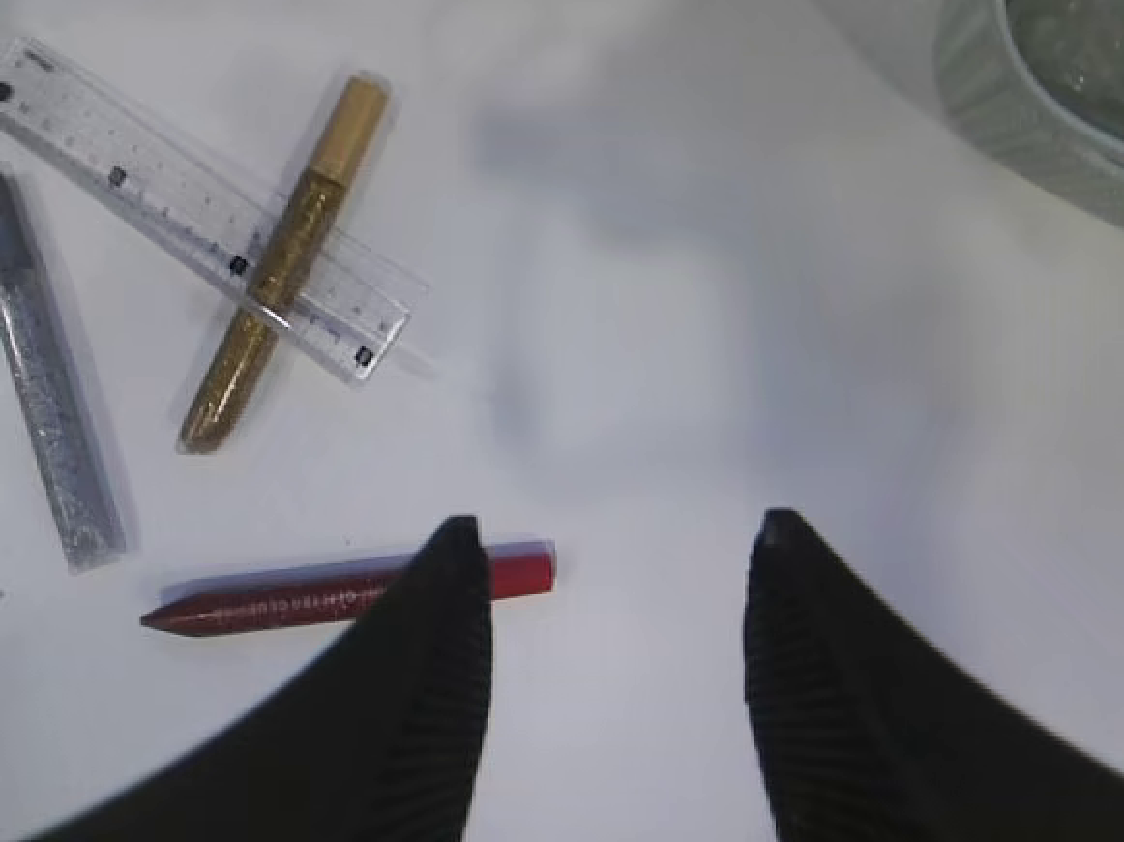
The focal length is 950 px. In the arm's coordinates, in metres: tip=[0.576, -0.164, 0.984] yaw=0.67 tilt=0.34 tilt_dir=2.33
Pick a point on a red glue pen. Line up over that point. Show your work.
Red glue pen: pixel (349, 591)
Going straight down, the gripper lands at: (621, 367)
Error right in the image ≈ -0.087 m
Error up in the image ≈ -0.069 m
Image right, in the arm's axes = (cos(yaw), sin(yaw)) = (cos(0.67), sin(0.67)) = (0.784, 0.621)
Image up, in the arm's axes = (-sin(yaw), cos(yaw)) = (-0.621, 0.784)
Move = error right × image right + error up × image up = -0.087 × (0.784, 0.621) + (-0.069) × (-0.621, 0.784) = (-0.025, -0.108) m
Goal = tip + move = (0.576, -0.164) + (-0.025, -0.108) = (0.551, -0.272) m
Length of the move = √((-0.025)² + (-0.108)²) = 0.111 m
Lined up before moving (within 0.02 m)? 0.111 ≥ 0.02, so no
